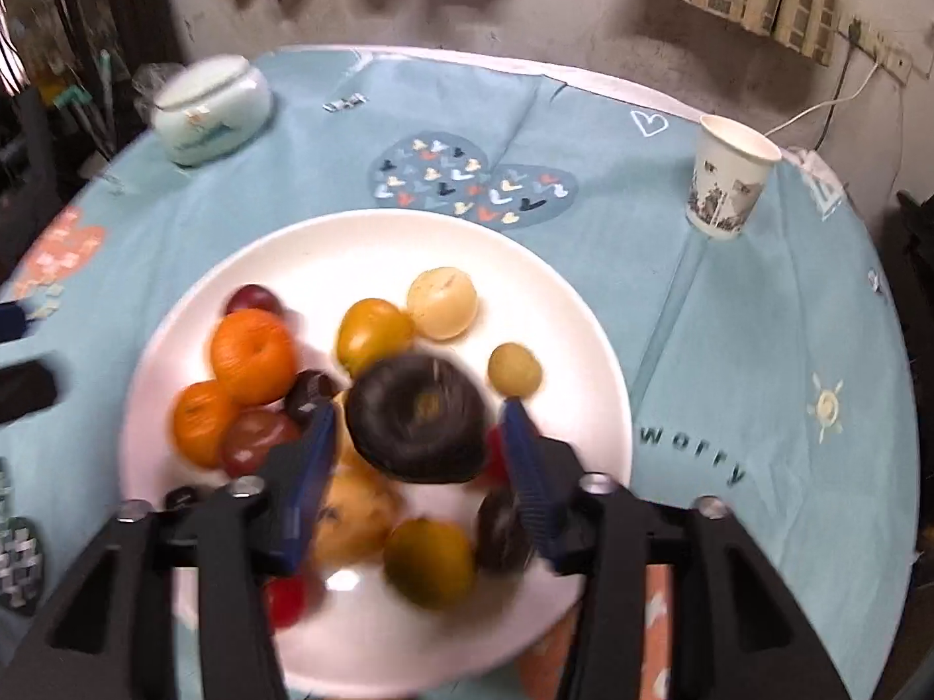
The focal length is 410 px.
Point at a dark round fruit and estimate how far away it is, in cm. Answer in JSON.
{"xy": [415, 414], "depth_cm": 10.7}
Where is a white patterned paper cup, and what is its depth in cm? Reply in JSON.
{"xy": [735, 157], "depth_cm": 20.5}
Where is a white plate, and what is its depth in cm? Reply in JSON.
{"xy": [367, 644], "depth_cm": 12.7}
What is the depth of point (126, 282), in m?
0.273
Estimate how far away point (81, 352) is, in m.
0.236
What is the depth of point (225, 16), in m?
0.982
